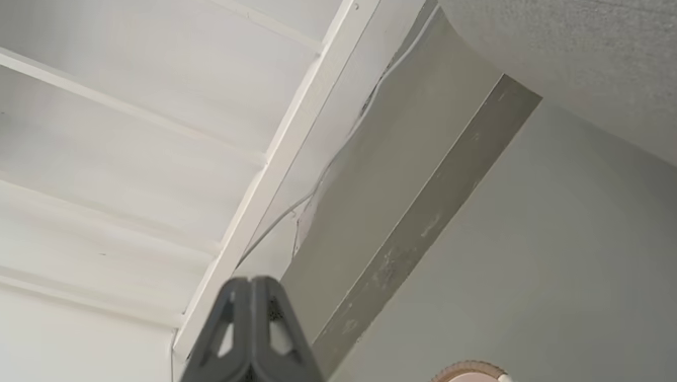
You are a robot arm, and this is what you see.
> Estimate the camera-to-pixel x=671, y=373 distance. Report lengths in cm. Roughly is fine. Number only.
46
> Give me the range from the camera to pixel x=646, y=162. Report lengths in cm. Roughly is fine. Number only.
56
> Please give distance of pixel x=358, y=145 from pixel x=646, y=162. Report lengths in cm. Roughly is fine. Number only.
49
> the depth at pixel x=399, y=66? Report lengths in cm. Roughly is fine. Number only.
94
